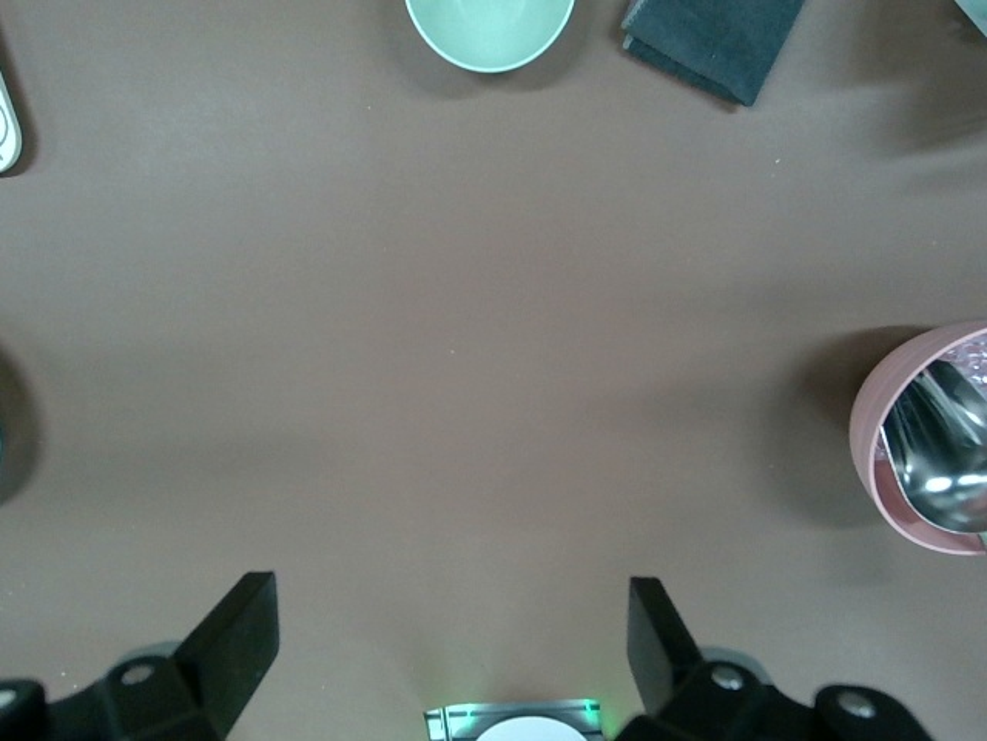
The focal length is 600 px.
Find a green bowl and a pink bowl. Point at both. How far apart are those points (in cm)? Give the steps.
Green bowl: pixel (478, 34), depth ~ 44.9 cm
Pink bowl: pixel (896, 371), depth ~ 46.7 cm
Gap across the image ~ 41.7 cm
Depth gap = 46.7 - 44.9 = 1.8 cm
Distance = sqrt(gap across the image**2 + depth gap**2) = sqrt(41.7**2 + 1.8**2) = 41.7 cm
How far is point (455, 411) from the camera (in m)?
0.556
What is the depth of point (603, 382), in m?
0.545
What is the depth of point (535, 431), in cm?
56.1
